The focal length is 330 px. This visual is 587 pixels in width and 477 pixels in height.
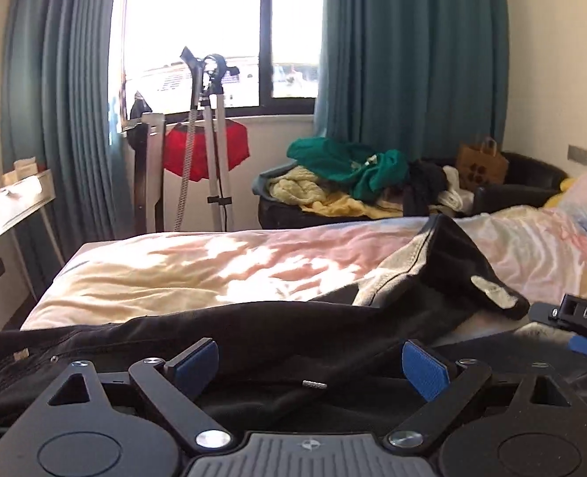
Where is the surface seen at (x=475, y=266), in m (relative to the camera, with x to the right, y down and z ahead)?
(0.315, 0.044, 0.513)

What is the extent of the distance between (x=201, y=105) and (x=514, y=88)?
1.917 meters

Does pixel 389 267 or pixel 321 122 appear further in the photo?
pixel 321 122

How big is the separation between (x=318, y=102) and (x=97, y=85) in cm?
119.0

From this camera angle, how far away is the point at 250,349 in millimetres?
302

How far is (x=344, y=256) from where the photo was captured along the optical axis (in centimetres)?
59.5

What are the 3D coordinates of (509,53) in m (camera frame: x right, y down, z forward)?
(1.406, -1.291, 1.619)

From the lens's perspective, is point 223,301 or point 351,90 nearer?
point 223,301

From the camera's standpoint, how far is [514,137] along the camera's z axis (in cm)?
175.9

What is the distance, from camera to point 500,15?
152.0cm

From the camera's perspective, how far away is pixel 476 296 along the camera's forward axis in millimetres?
446

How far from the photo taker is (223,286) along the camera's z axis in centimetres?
51.3

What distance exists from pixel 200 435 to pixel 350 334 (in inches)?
11.97

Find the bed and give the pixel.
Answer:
(175, 266)

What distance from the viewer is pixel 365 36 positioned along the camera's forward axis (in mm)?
1514

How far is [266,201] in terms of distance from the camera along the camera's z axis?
1542 millimetres

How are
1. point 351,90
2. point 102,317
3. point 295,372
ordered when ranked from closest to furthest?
1. point 295,372
2. point 102,317
3. point 351,90

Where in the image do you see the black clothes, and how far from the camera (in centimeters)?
[264, 332], 31.4 centimeters

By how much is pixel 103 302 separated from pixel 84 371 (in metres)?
0.431
